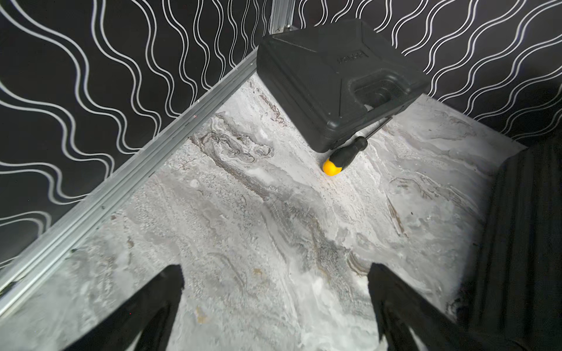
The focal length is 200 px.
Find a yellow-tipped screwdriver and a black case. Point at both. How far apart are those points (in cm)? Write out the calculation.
Yellow-tipped screwdriver: at (340, 158), depth ~ 26.7 cm
Black case: at (340, 81), depth ~ 27.7 cm
Offset in the image plane ~ 10.3 cm
Depth offset = 27.7 - 26.7 = 1.0 cm
Straight-line distance = sqrt(offset in the image plane**2 + depth offset**2) = sqrt(10.3**2 + 1.0**2) = 10.3 cm
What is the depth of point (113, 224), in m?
0.21
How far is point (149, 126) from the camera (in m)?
0.28
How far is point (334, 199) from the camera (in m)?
0.26
